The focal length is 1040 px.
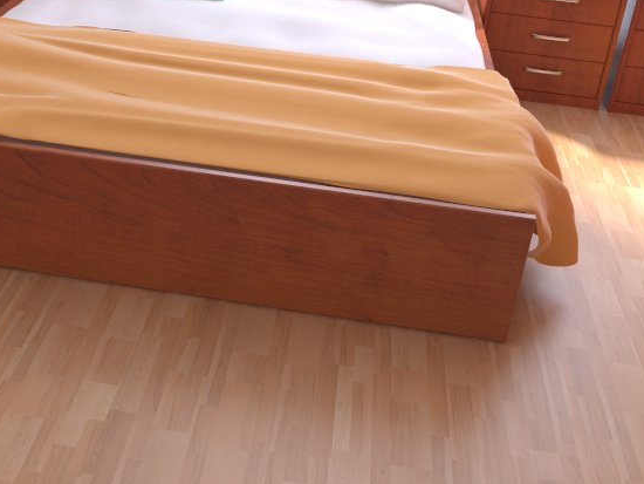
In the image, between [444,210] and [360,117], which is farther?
[360,117]

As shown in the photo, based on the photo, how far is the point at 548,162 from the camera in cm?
252

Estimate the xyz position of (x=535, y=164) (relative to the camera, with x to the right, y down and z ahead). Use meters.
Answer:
(0.46, -0.17, 2.27)

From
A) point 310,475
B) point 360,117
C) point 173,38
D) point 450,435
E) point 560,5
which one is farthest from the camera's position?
point 560,5

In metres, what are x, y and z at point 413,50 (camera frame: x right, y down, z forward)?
(0.26, -0.54, 2.93)

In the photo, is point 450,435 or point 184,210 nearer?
point 450,435

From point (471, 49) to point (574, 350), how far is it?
1070 mm

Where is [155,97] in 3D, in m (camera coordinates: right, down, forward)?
(-0.38, -0.33, 2.35)

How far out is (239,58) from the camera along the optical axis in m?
2.60

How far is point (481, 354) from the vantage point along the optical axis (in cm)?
219

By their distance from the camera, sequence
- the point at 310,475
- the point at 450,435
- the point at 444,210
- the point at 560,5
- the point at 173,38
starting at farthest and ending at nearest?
the point at 560,5 > the point at 173,38 > the point at 444,210 > the point at 450,435 > the point at 310,475

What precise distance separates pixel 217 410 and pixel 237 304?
0.37 m

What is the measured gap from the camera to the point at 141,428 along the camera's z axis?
1837 millimetres

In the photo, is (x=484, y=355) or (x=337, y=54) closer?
(x=484, y=355)

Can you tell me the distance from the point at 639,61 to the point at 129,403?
2.30 meters

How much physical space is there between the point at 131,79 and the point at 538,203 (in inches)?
38.0

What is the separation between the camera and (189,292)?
7.31 feet

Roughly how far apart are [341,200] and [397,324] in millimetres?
310

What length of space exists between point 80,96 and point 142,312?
1.68ft

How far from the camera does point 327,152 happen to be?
219 centimetres

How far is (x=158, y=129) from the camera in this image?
2.19 m

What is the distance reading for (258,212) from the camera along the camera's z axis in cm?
213

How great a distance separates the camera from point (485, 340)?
224 centimetres
